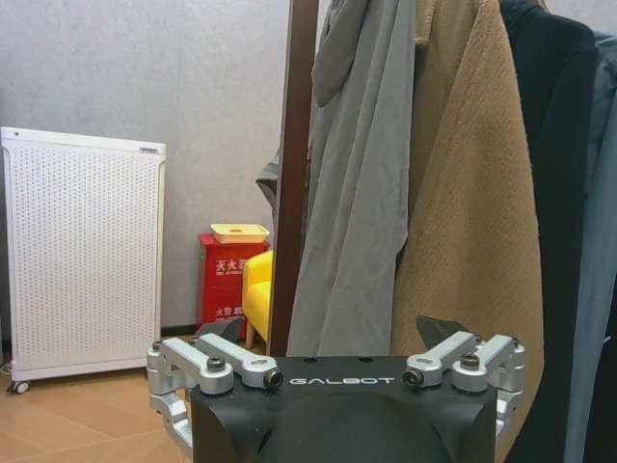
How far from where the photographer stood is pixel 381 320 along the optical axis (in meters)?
0.359

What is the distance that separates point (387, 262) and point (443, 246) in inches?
2.45

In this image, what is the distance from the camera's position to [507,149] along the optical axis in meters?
0.350

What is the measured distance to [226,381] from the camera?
0.376 ft

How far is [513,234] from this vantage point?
0.350 m

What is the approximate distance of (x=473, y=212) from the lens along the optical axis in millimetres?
363

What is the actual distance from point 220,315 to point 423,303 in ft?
5.182

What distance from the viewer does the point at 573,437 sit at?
0.429 m

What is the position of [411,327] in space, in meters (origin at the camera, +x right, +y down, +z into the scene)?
(0.100, 0.090, 0.376)

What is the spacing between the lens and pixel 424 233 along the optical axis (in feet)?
1.244

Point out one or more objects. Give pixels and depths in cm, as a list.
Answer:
- long tan coat (467,193): 36.5 cm

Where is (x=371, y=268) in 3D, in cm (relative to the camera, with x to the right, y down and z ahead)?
(5.9, 3.1, 36.2)

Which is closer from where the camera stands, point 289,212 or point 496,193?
point 496,193

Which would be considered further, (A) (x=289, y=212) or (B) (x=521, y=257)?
(A) (x=289, y=212)

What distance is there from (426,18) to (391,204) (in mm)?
218

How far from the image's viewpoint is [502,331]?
13.64 inches

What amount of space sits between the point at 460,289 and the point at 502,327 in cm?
4.9

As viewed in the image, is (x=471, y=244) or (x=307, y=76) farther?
(x=307, y=76)
